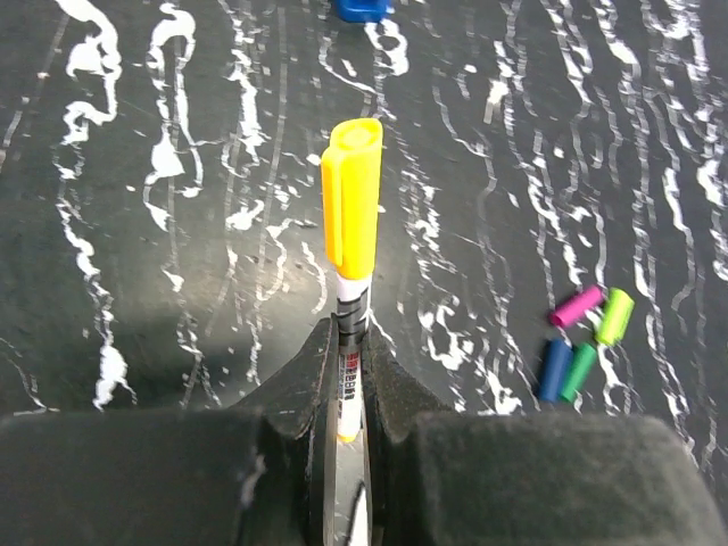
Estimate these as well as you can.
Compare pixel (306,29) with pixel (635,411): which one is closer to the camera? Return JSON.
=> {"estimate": "pixel (306,29)"}
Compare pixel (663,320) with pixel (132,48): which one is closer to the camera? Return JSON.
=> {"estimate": "pixel (132,48)"}
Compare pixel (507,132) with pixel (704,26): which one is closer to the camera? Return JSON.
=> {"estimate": "pixel (507,132)"}
